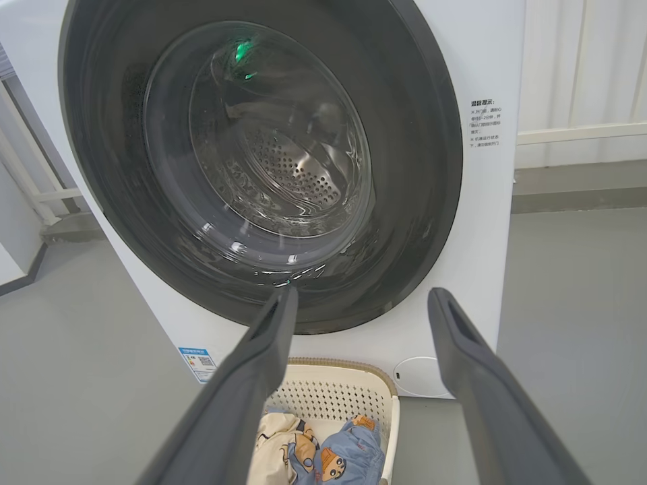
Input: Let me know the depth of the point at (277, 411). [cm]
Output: 59.1 cm
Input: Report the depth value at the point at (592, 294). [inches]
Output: 27.8 in
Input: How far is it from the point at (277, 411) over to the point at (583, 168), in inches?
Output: 49.3 in
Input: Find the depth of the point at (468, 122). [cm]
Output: 32.5 cm
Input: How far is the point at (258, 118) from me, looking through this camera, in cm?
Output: 43.7 cm
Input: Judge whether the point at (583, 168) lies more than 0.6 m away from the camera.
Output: yes
